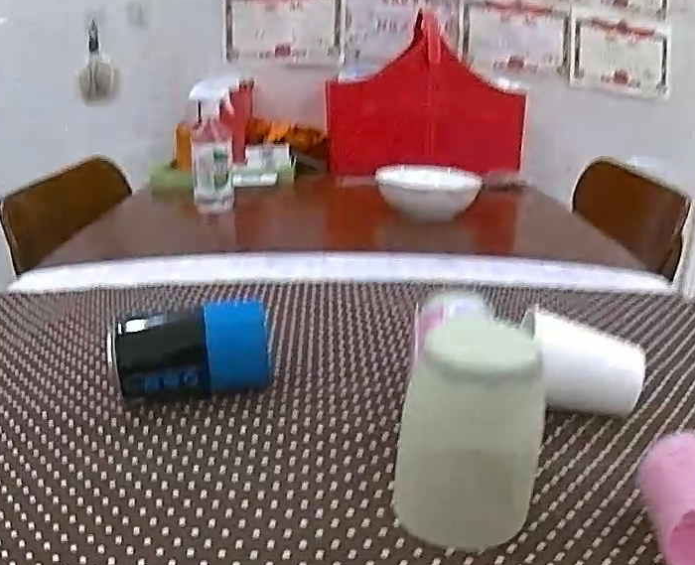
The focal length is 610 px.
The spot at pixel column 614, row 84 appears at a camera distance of 143 centimeters.
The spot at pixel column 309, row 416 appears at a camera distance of 42 centimeters.
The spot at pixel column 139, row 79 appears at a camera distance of 141 centimeters.
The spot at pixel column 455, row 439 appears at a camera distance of 28 centimeters.
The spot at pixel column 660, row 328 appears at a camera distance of 59 centimeters.
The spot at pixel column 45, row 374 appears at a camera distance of 48 centimeters.
